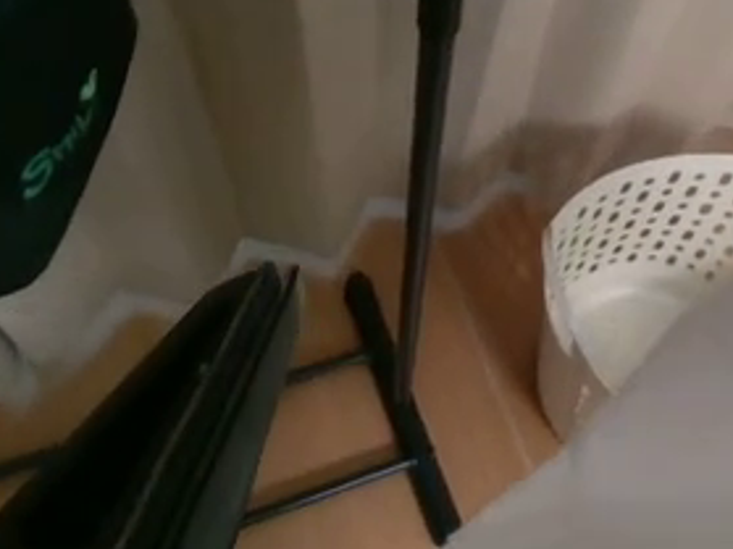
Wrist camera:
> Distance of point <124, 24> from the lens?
Around 671mm
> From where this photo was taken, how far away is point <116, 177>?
Around 973mm
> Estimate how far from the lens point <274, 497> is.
Around 1123mm
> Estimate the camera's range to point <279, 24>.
Around 825mm
